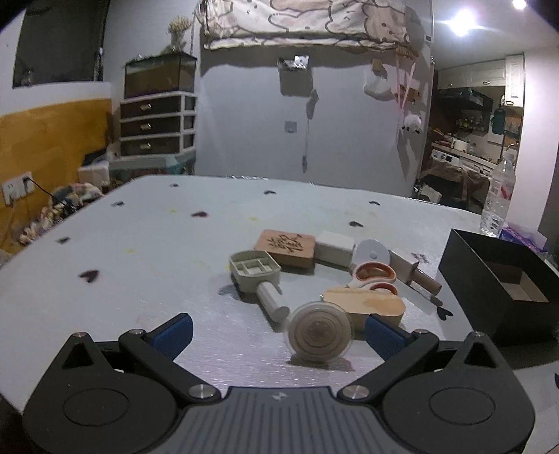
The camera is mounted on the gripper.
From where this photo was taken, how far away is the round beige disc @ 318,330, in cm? 19.8 centimetres
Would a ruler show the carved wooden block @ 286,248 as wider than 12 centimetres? no
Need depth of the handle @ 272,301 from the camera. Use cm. 24.5 centimetres
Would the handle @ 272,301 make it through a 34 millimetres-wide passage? yes
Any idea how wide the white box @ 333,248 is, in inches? 2.0 inches
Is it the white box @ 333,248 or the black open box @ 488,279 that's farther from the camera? the white box
